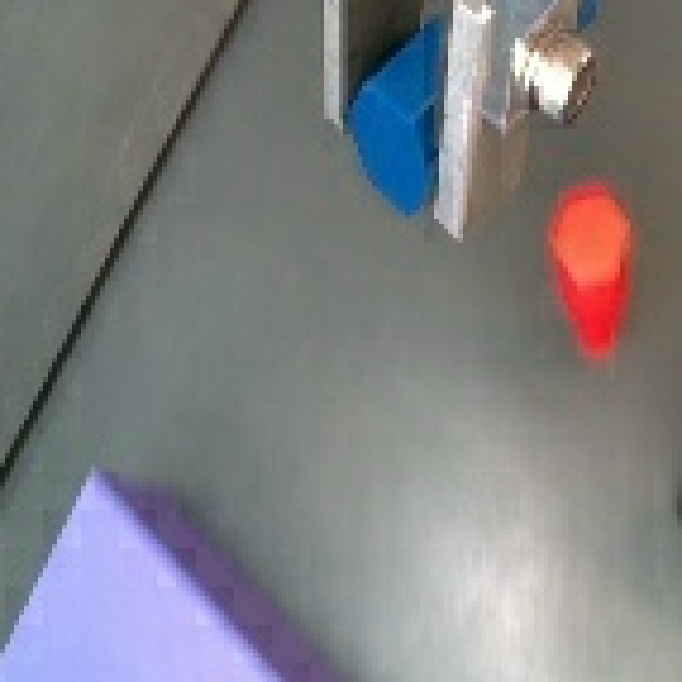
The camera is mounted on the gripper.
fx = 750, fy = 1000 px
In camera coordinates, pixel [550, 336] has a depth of 31.3 cm.
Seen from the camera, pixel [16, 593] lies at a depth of 37.9 cm.
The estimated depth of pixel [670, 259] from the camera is 30.2 cm.
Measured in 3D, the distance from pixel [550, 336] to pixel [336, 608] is 12.6 cm.
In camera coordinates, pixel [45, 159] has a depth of 36.3 cm.
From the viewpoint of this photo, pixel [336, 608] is 32.6 cm away.
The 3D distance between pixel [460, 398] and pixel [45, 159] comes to 21.6 cm.
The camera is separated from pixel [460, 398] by 32.2 cm.
